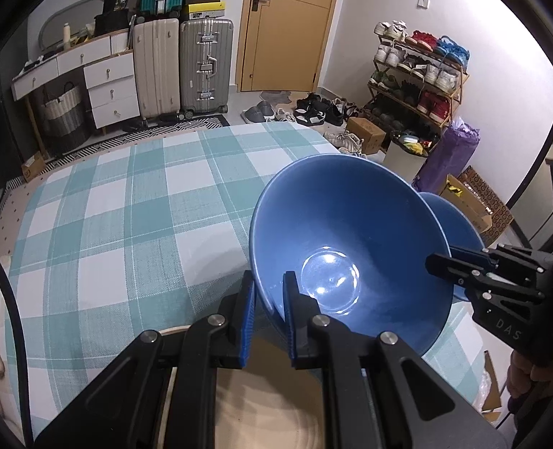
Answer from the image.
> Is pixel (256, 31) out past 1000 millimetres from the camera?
Yes
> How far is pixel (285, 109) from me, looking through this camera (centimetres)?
Roughly 207.4 centimetres
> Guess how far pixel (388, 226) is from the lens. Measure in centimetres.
Roughly 21.1 centimetres
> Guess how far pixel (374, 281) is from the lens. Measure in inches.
Roughly 8.3 inches
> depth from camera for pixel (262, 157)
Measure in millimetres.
Roughly 472 millimetres
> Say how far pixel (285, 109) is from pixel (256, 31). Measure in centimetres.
Roughly 100.3 centimetres
